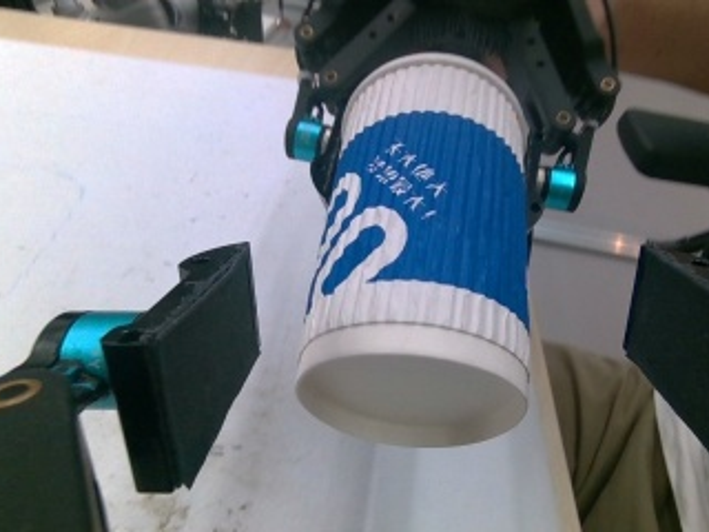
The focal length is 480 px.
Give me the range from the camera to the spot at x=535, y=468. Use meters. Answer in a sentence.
The spot at x=535, y=468 lies at roughly 0.23 meters from the camera.
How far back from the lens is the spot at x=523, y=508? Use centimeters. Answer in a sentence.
The spot at x=523, y=508 is at a depth of 22 centimeters.
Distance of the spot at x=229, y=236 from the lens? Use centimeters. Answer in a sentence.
Looking through the camera, the spot at x=229, y=236 is about 33 centimeters away.
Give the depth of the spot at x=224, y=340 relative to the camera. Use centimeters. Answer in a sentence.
In this image, the depth of the spot at x=224, y=340 is roughly 9 centimeters.
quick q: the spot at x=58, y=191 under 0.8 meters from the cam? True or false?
true
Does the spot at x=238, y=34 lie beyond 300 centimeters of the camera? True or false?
false
